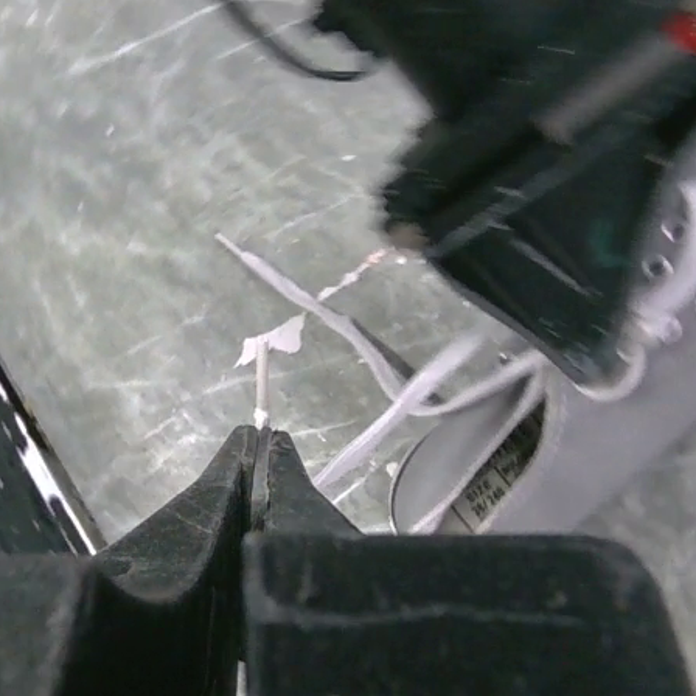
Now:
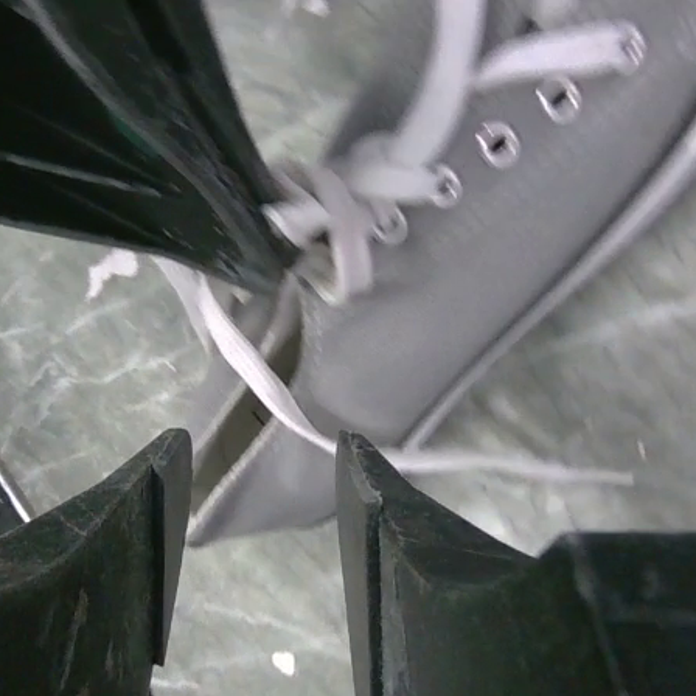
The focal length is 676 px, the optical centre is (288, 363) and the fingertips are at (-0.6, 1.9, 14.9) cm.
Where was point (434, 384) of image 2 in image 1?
[632, 474]
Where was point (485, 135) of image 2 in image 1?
out of view
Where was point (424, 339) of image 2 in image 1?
[640, 438]
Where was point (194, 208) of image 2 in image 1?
[592, 309]
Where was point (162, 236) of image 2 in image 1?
[537, 324]
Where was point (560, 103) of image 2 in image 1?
out of view
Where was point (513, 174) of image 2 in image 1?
out of view
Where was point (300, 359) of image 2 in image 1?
[542, 437]
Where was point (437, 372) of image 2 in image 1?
[639, 464]
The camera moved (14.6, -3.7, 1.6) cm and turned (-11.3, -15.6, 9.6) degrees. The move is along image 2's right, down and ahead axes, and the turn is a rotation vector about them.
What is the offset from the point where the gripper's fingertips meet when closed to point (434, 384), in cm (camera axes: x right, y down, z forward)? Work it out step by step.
Match in image 1: (632, 474)
Lens distortion: small
Without the rotation = (632, 474) rotated by (11.3, 15.6, -9.6) degrees = (911, 260)
Disparity in x = 911 - 434 = 477 px
Pixels from centre = 911 - 288 = 623 px
Depth = (focal length * move right - pixels from centre * move ahead) / disparity = (676 * 14.6 - 623 * 1.6) / 477 = (9869.6 - 996.8) / 477 = 8872.8 / 477 = 18.6 cm
Right of the camera = (x - centre x) * depth / focal length = (434 - 288) * 18.6 / 676 = 4.0 cm
Down from the camera = (y - centre y) * depth / focal length = (384 - 363) * 18.6 / 676 = 0.6 cm
Offset = (right, down, depth) - fingertips = (4.0, 0.6, 18.6) - (-0.6, 1.9, 14.9) = (4.6, -1.3, 3.7) cm
If I closed now, would that point be between the fingertips? no
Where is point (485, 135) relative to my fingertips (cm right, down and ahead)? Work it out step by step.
Match in image 1: out of view, so can't triangulate
Depth by eye: about 16.0 cm
Right of the camera = (x - centre x) * depth / focal length = (485 - 288) * 16.0 / 676 = 4.7 cm
Down from the camera = (y - centre y) * depth / focal length = (135 - 363) * 16.0 / 676 = -5.4 cm
Offset = (right, down, depth) - fingertips = (4.7, -5.4, 16.0) - (-0.6, 1.9, 14.9) = (5.3, -7.3, 1.1) cm
If I closed now, would that point be between the fingertips? no
